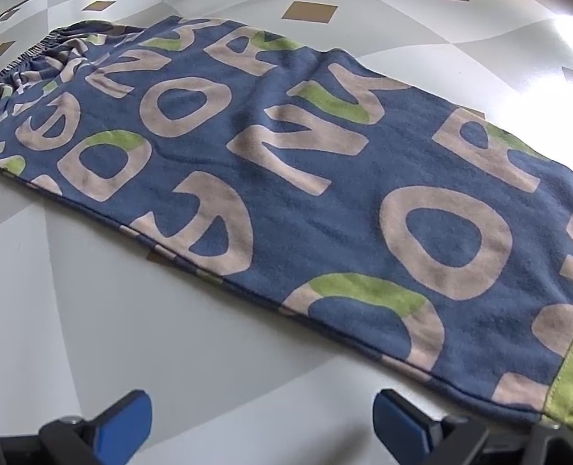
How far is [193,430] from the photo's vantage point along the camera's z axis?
161 mm

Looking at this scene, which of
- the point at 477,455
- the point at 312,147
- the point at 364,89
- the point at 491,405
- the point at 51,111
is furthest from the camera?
the point at 51,111

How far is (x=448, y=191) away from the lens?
0.700 feet

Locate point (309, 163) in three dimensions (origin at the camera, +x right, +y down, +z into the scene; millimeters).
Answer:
(13, -39, 235)

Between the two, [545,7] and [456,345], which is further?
[545,7]

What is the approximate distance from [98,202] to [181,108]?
0.088 metres

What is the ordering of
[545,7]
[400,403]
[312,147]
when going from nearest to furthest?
1. [400,403]
2. [312,147]
3. [545,7]

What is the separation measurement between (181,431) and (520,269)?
173 millimetres

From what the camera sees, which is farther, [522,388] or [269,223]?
[269,223]

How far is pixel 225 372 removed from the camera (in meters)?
0.174

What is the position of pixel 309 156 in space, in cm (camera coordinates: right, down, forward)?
(1.3, -4.4, 23.9)

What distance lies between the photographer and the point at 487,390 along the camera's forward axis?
0.502 feet

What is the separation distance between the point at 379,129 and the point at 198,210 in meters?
0.116

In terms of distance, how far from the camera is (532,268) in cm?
18.1

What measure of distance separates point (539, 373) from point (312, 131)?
180mm

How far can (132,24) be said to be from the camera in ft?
1.572

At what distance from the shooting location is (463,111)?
9.86 inches

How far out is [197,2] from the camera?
18.07 inches

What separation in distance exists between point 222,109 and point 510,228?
0.624 feet

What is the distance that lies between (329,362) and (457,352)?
2.18 inches

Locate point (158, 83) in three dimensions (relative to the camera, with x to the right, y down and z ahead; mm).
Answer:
(-96, -118, 304)

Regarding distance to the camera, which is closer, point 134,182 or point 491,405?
point 491,405

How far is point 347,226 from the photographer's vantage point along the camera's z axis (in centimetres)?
20.7
